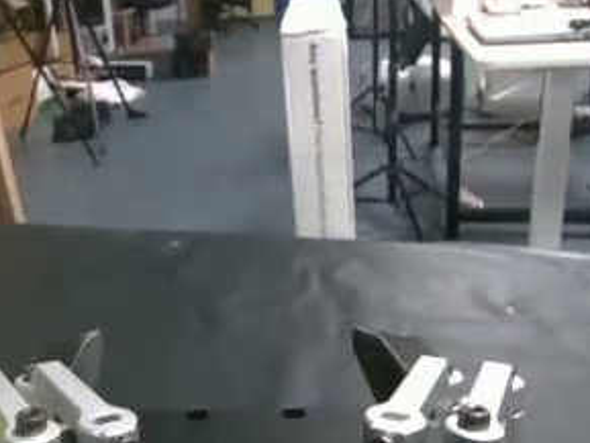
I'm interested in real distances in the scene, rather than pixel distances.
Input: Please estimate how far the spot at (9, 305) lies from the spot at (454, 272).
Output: ~357 millimetres
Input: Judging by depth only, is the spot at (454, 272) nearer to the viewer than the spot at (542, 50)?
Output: yes
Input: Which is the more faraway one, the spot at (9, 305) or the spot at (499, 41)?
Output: the spot at (499, 41)
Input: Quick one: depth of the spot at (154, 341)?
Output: ~475 millimetres
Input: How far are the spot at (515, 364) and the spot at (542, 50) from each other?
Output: ~995 millimetres
